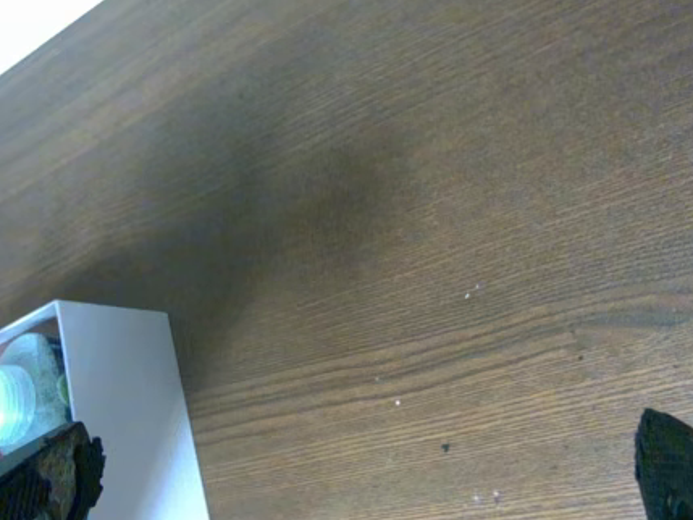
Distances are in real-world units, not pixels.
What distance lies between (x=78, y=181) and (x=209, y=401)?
0.801 ft

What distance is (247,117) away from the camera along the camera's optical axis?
39.4cm

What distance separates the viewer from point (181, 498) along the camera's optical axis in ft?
1.10

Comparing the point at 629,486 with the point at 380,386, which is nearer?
the point at 629,486

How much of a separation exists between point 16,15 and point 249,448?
0.46 meters

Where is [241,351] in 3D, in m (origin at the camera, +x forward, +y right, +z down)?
(0.359, -0.072, 0.062)

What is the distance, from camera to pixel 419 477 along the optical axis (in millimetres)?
293

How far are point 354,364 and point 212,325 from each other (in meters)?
0.11

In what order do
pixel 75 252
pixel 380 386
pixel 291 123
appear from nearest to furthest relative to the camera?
pixel 380 386 → pixel 291 123 → pixel 75 252

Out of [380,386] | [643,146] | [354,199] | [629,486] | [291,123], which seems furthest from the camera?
[291,123]

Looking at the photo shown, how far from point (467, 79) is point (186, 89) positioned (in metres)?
0.23

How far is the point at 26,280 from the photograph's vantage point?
473 millimetres

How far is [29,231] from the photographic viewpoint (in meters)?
0.48

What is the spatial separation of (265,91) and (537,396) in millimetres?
279

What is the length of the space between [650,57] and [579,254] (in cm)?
11.3

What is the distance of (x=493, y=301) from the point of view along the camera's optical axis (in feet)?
0.96

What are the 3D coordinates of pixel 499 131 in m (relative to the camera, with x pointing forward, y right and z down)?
(0.308, 0.090, -0.075)

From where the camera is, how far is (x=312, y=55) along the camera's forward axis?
0.38 metres

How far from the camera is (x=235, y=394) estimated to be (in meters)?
0.35

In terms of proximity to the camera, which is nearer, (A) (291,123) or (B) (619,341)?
(B) (619,341)

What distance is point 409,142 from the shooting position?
1.090 ft

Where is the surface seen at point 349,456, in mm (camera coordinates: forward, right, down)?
(313, 2, 117)

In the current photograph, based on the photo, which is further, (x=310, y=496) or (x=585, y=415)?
(x=310, y=496)
